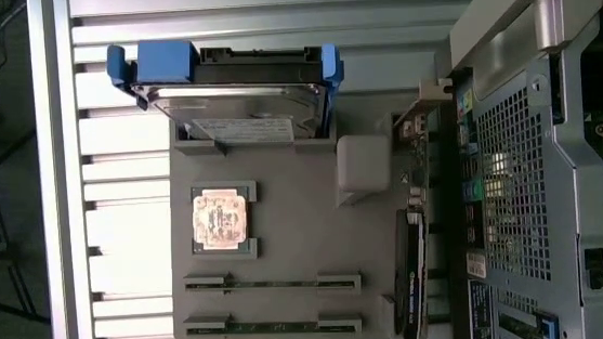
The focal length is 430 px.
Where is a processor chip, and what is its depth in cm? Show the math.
Location: (219, 208)
Opposite edges: (219, 188), (219, 249)
Size in pixels = 249 - 188 = 61 px
Real size ≈ 5.0 cm
Distance = focal length * real size / size in pixels = 430 * 5.0 / 61 = 35.2 cm
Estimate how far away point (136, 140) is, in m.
0.369
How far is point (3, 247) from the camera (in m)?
1.156
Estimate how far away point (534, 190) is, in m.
0.243
